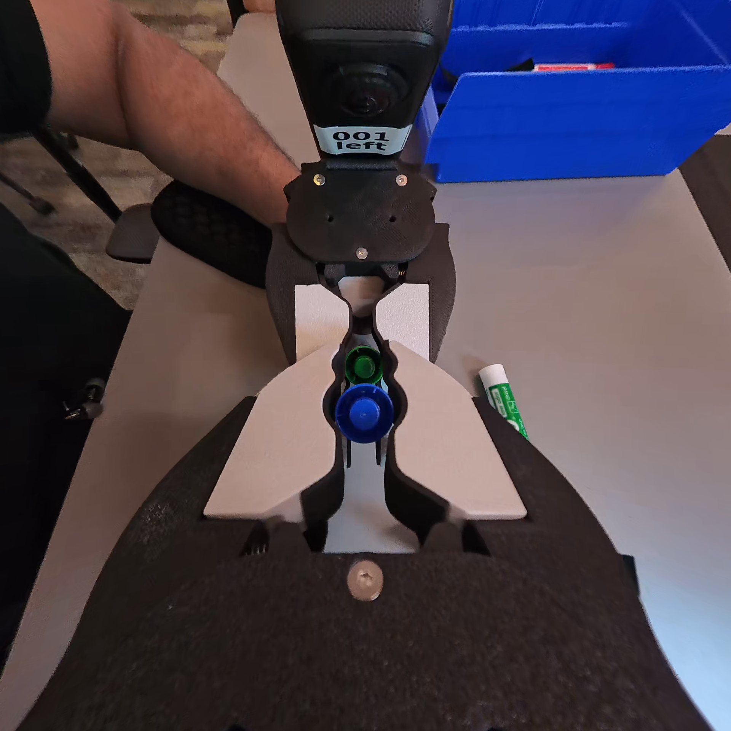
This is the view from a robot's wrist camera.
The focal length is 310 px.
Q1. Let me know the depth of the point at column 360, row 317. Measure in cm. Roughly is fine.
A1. Around 19cm.

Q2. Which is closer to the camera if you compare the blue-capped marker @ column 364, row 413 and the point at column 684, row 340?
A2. The blue-capped marker @ column 364, row 413.

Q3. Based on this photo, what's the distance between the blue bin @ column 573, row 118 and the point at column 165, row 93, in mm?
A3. Around 350mm.

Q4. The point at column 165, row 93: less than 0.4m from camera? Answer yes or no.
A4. Yes.

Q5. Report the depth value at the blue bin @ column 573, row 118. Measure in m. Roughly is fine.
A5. Around 0.27m.

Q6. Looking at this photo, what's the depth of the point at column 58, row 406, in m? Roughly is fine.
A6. Around 0.22m.

